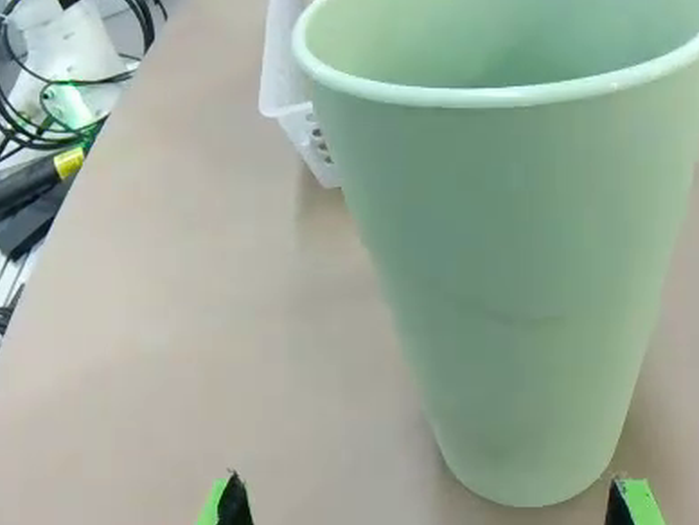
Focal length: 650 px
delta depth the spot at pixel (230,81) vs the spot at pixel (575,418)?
around 34.7 cm
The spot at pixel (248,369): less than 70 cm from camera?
yes
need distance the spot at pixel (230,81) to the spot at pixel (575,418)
around 42.3 cm
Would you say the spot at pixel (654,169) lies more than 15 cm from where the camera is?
no
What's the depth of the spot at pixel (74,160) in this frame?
around 75.0 cm
